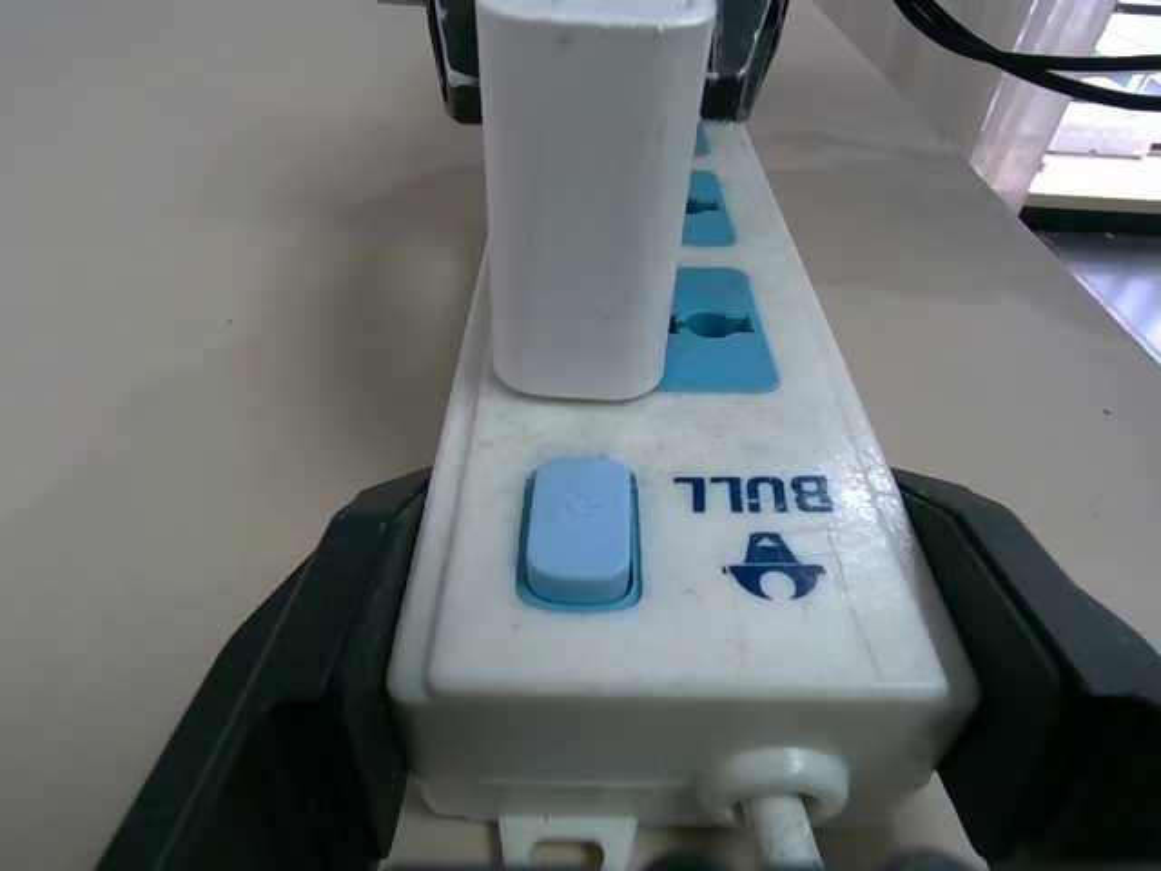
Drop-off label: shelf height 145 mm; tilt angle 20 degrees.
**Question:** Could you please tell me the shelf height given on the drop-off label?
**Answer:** 145 mm

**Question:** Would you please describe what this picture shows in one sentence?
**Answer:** A white power strip with blue sockets lies on a pale surface between black gripper fingers, with a white plug-in block attached to it.

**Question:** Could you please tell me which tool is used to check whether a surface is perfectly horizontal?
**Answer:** A spirit level

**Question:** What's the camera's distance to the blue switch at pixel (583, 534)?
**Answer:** 7.5cm.

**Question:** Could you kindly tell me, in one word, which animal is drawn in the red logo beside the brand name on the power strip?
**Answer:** Blue

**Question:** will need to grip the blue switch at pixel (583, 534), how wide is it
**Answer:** 1.2cm.

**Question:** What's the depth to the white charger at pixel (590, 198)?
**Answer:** 7.6cm.

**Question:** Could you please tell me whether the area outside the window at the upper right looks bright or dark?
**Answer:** Mostly bright

